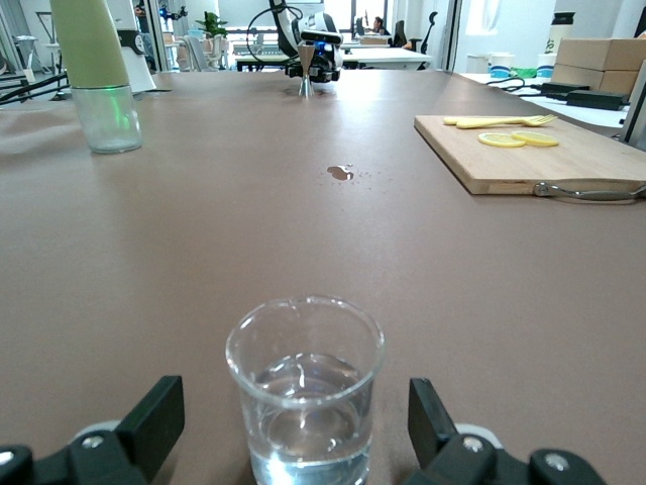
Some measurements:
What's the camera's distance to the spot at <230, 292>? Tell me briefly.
The depth is 9.5 in.
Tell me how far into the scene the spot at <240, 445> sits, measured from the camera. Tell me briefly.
The depth is 6.0 in.
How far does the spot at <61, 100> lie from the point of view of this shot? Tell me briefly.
It's 37.6 in away.
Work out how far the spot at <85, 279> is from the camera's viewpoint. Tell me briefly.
10.1 in from the camera.
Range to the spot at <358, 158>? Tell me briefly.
Roughly 19.8 in.
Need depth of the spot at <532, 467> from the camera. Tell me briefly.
It's 3.8 in away.
